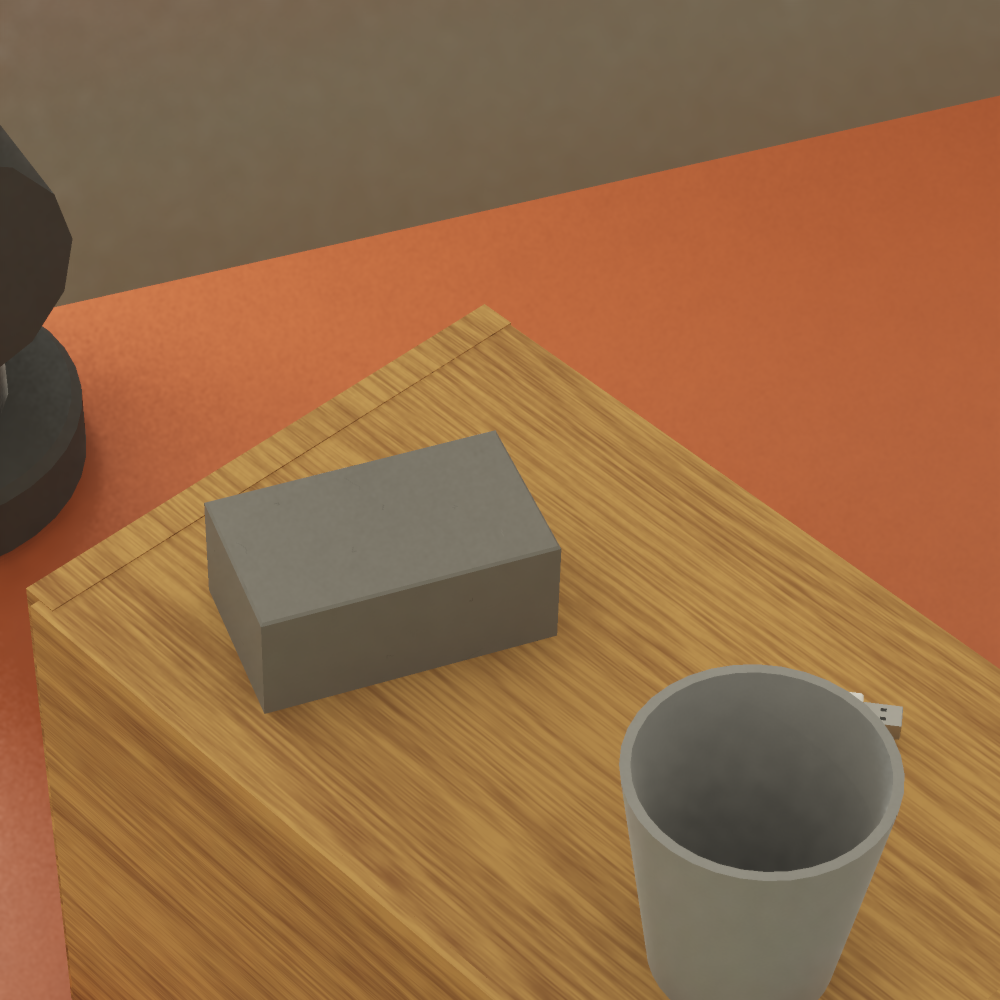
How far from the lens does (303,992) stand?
1.03 meters

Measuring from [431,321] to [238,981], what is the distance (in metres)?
0.45

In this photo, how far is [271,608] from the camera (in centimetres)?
98.4

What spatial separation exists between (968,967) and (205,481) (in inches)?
11.61

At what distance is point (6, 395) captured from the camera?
1.36 m

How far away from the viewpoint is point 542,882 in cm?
96.4

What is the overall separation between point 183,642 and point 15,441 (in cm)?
33.3

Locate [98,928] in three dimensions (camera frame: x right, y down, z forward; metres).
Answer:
(-0.134, 0.143, 1.127)

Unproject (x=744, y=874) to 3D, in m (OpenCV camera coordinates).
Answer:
(0.063, 0.096, 0.867)

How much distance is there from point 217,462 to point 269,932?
39.1 cm

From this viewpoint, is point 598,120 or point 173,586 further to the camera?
point 598,120

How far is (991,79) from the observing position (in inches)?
68.86

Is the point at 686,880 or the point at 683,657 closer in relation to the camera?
the point at 686,880

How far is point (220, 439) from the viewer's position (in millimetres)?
1393

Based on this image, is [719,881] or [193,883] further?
[193,883]

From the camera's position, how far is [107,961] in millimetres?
1135

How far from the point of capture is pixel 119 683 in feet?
3.33

